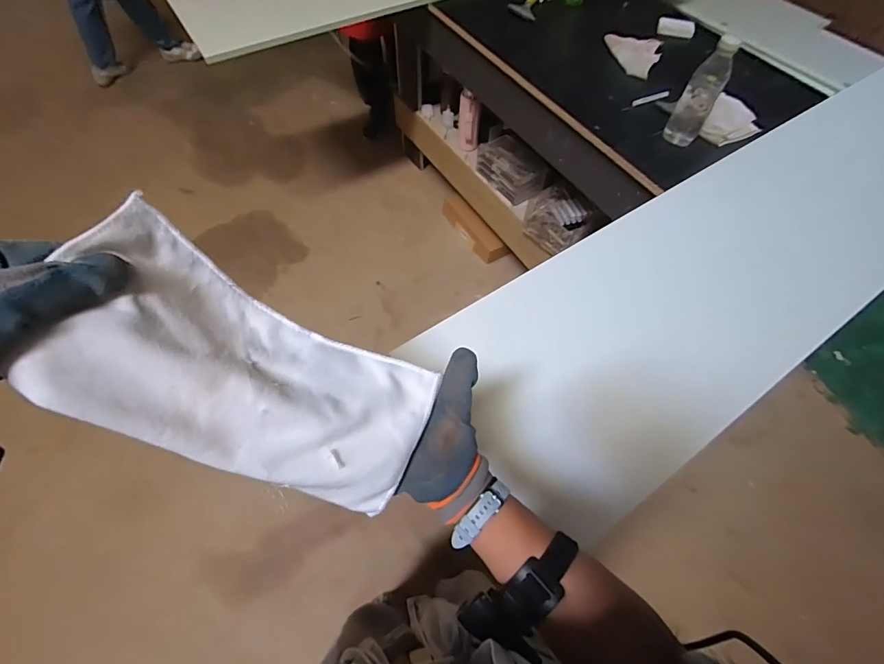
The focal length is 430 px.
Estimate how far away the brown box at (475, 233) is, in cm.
177.6
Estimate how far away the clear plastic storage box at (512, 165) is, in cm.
149.2
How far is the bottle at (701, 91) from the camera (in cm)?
88.1
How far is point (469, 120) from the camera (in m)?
1.472
